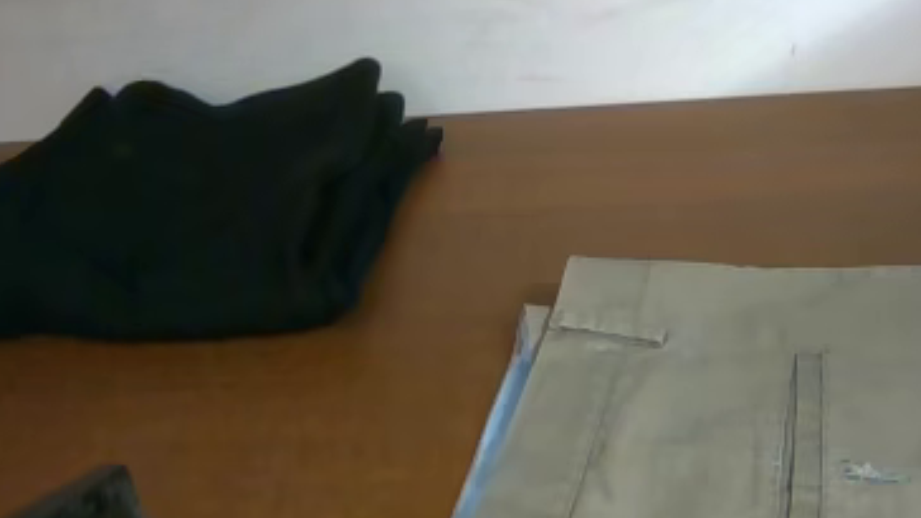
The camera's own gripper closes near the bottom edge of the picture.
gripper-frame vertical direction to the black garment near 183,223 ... down
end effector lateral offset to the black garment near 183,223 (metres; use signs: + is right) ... -0.205
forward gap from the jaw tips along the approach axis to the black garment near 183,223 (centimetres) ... 33.7
